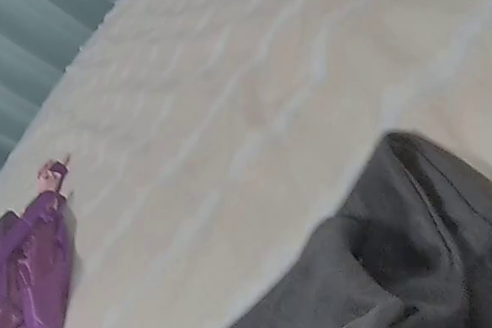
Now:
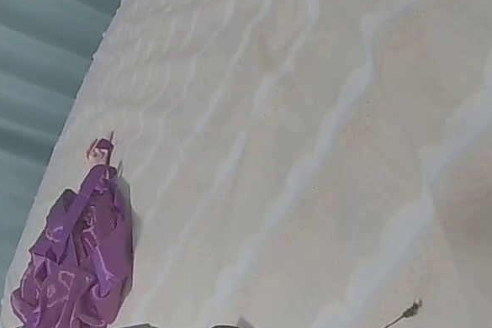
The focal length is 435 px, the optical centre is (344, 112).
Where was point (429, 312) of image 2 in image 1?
out of view
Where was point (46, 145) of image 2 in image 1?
[2, 152]
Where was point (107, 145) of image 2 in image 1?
[61, 170]
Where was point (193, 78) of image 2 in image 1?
[166, 116]
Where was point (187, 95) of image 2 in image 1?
[156, 134]
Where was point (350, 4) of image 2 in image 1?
[366, 67]
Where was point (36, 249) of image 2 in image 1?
out of view
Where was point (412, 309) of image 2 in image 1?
out of view
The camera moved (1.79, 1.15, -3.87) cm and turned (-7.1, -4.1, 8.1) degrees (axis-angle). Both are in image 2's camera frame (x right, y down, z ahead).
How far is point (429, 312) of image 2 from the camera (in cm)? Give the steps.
Same point in image 1: out of view, so can't triangulate
Depth by eye ≈ 15.0 cm
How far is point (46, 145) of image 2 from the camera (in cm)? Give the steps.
Same point in image 1: (2, 152)
Lens distortion: too large to triangulate
Depth by eye ≈ 157.8 cm
